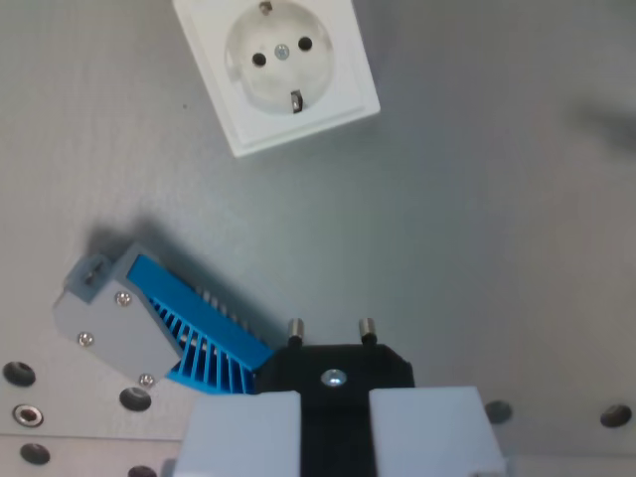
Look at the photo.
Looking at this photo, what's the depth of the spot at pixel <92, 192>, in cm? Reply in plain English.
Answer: 29.7cm.
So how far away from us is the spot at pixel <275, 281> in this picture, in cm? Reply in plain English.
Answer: About 31.9cm from the camera.
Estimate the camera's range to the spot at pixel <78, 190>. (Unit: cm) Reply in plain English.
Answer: 29.6cm.
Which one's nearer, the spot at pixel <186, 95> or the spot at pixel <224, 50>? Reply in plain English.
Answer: The nearer one is the spot at pixel <224, 50>.
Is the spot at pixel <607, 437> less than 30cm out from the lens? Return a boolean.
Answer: False
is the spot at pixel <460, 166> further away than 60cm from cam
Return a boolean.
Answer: False
